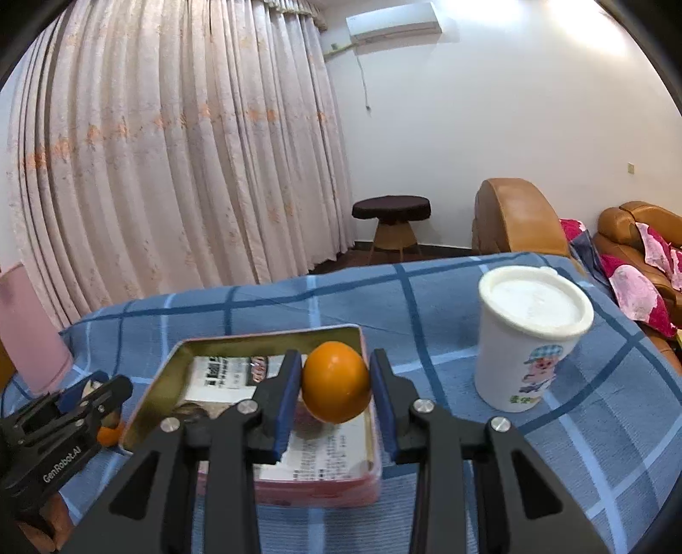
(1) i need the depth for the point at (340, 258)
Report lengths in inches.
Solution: Approximately 93.6 inches.
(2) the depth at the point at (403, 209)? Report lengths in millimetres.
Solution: It's roughly 1759 millimetres from the lens.
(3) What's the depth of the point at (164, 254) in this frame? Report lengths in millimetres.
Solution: It's about 1043 millimetres away.
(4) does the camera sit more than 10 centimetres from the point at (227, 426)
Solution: nope
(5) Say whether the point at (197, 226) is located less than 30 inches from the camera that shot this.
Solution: nope
